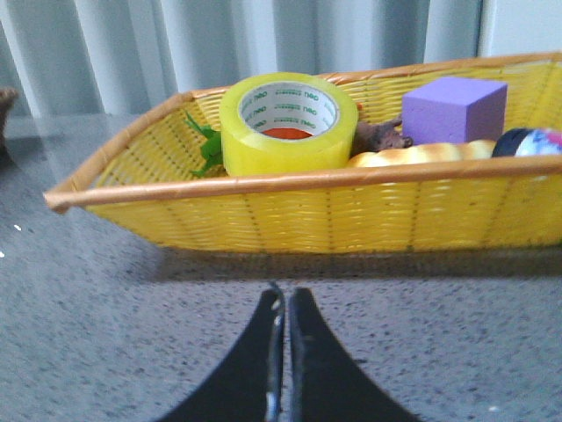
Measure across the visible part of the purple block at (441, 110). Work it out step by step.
True size ≈ 8.8 cm
Edges: (402, 111), (505, 109)
Apparent size = √((505 - 402)² + (111 - 109)²) = 103 px
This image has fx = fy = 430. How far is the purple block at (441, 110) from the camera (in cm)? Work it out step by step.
Depth = focal length × true size / apparent size = 430 × 8.8 / 103 = 36.7 cm
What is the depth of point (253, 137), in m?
0.33
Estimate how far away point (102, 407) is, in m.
0.20
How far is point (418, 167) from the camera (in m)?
0.21
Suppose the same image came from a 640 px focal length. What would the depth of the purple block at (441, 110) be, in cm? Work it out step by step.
Depth = focal length × true size / apparent size = 640 × 8.8 / 103 = 54.7 cm
